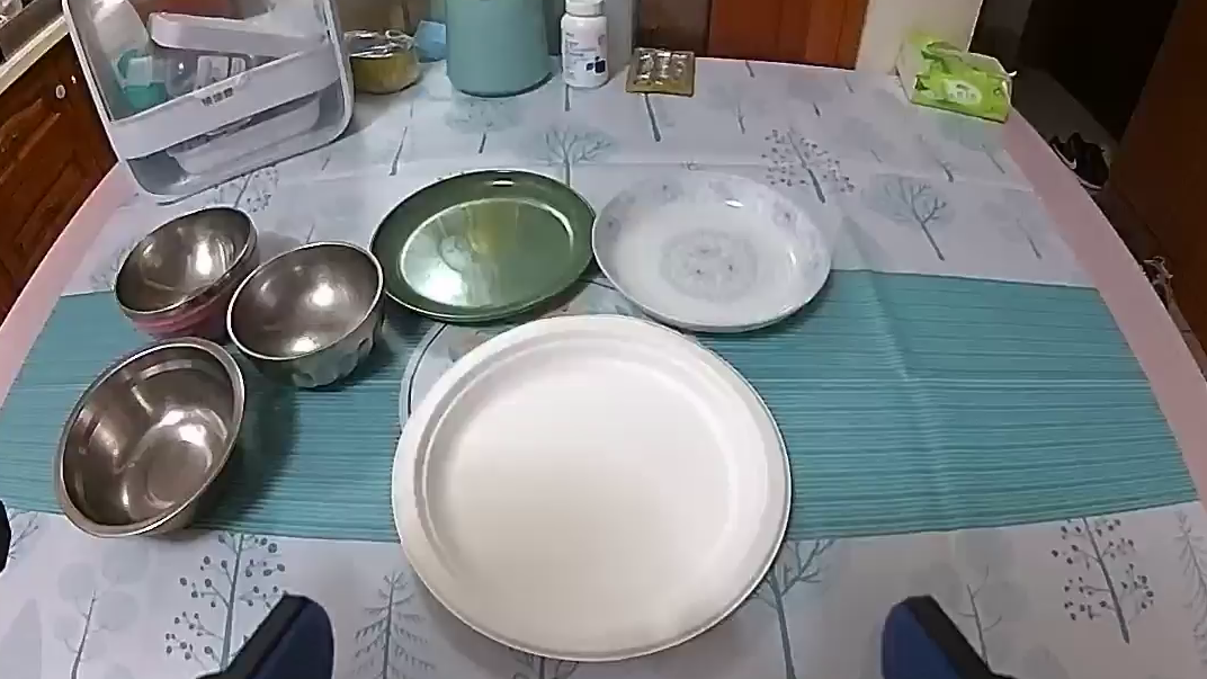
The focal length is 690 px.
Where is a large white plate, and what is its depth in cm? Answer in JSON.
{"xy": [596, 487], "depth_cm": 39.9}
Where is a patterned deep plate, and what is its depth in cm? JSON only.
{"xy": [714, 261], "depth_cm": 51.2}
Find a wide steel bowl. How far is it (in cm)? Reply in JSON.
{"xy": [157, 436], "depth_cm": 40.3}
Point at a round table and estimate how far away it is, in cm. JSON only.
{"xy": [1019, 381], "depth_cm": 45.0}
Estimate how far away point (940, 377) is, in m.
0.451
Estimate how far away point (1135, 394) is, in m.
0.443
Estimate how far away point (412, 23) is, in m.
0.739
